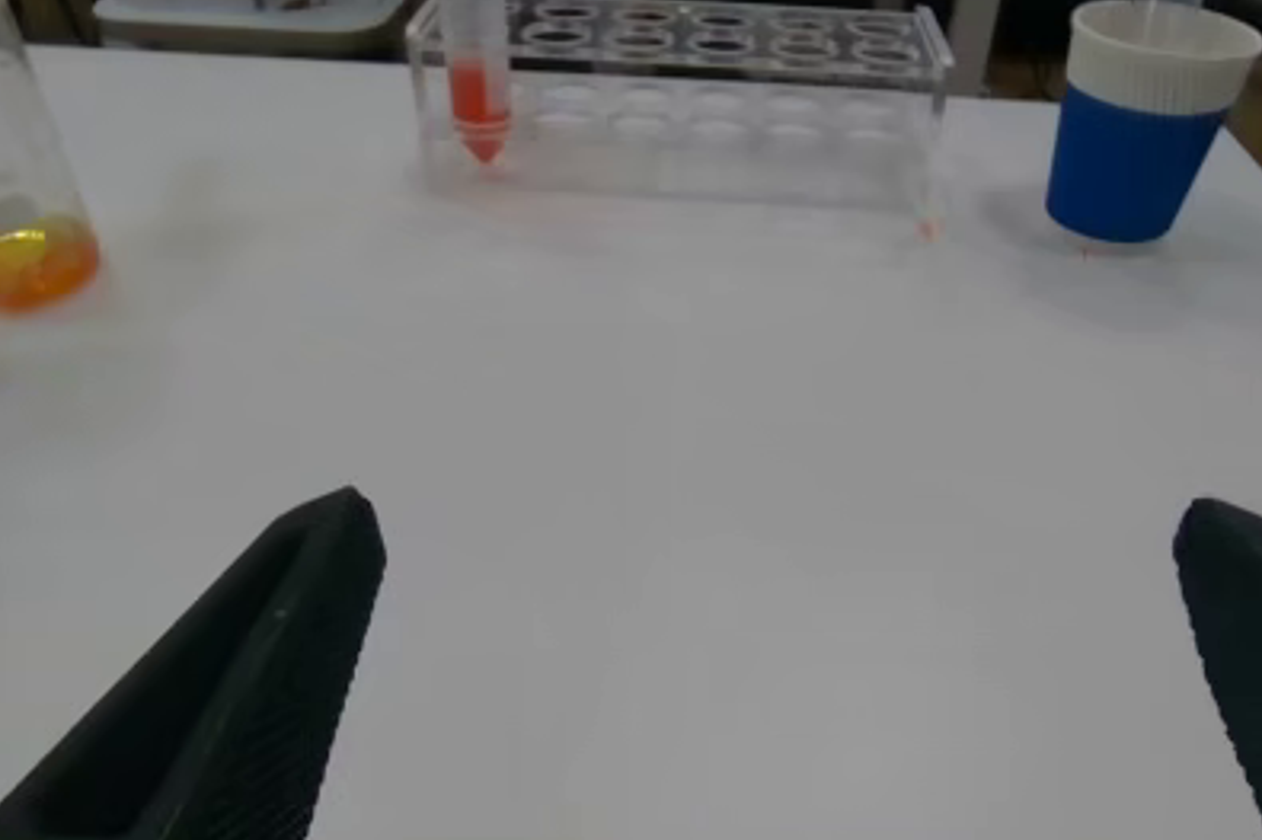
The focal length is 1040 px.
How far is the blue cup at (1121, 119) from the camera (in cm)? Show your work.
Physical size ≈ 6.4 cm
Endpoints: (1063, 111), (1214, 134)
Apparent size = sqrt((1214 - 1063)^2 + (134 - 111)^2) = 153 px
Distance from the camera = focal length * physical size / apparent size = 1040 * 6.4 / 153 = 43.5 cm
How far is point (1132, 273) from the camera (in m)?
0.47
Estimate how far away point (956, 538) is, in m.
0.34
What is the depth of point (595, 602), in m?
0.31
